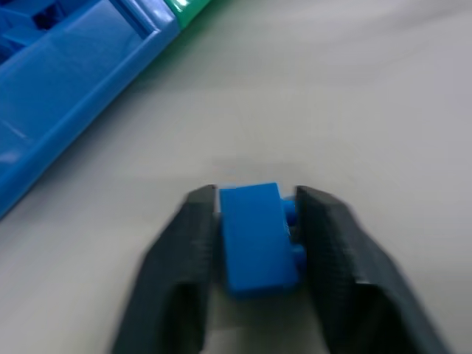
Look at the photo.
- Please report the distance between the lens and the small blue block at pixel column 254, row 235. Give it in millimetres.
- 82 millimetres.
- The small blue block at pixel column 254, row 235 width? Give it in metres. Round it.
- 0.02 metres.
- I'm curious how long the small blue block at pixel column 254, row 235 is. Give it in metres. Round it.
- 0.03 metres.
